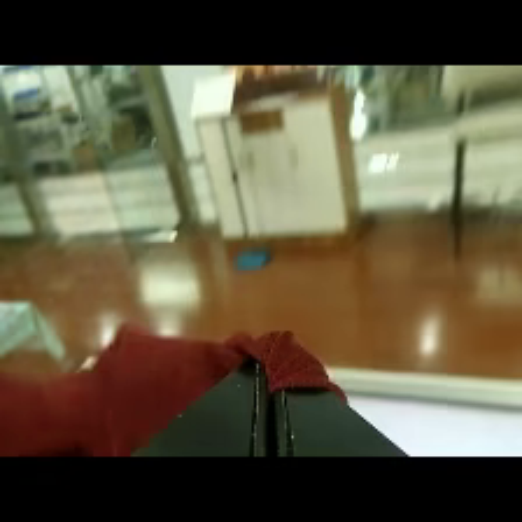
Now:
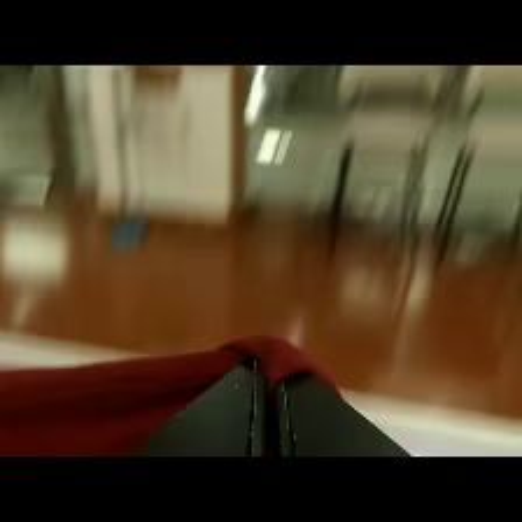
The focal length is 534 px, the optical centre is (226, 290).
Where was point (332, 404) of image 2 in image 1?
on the gripper
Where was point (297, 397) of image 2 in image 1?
on the gripper
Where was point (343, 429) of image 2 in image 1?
on the gripper
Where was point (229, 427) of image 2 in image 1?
on the gripper
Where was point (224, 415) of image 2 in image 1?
on the gripper
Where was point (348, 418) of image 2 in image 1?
on the gripper
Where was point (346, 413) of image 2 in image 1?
on the gripper
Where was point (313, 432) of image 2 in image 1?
on the gripper
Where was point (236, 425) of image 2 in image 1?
on the gripper
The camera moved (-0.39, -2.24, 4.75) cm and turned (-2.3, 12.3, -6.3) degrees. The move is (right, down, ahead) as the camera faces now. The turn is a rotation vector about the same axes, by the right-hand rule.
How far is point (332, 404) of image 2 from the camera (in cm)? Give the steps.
Match in image 1: it moves with the camera, so can't triangulate
Depth by eye ≈ 12.7 cm
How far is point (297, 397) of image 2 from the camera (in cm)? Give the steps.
Match in image 1: it moves with the camera, so can't triangulate
Depth by eye ≈ 13.3 cm
